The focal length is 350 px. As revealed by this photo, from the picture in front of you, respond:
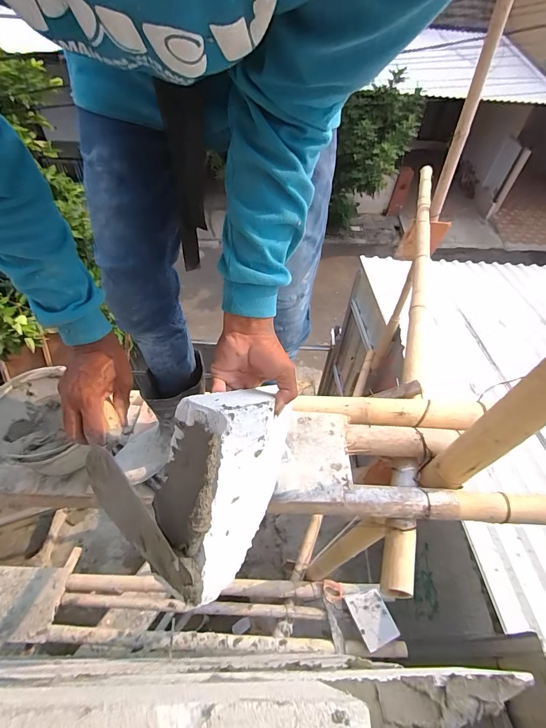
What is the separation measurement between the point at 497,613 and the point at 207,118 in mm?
2155

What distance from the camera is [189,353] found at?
0.692m

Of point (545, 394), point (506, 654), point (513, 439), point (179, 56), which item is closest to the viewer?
point (179, 56)

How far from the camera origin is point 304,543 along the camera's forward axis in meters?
2.214

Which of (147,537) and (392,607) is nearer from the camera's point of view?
(147,537)

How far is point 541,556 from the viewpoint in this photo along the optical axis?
175.7cm

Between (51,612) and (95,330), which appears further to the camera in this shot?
(51,612)

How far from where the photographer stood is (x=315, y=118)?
31.3 cm

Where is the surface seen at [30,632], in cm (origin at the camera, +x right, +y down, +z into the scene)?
(-122.3, 135.6, 178.7)

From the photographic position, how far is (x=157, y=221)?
1.575 feet

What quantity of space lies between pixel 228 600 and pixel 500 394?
7.271 ft

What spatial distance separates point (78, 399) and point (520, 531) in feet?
7.289

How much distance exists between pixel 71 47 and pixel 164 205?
23.3 cm

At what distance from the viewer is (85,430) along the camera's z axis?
40.8 centimetres

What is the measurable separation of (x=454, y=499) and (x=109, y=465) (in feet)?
2.628

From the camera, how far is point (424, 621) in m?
2.072

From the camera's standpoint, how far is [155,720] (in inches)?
8.86

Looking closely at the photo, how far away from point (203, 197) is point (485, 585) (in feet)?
6.834

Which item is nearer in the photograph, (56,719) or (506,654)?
(56,719)

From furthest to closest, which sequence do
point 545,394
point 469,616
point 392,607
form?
point 392,607, point 469,616, point 545,394

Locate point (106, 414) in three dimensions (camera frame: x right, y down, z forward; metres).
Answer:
(-0.201, 0.061, 0.428)

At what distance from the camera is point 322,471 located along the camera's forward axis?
86.2 centimetres

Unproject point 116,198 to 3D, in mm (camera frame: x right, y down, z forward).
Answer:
(-201, -211, 453)
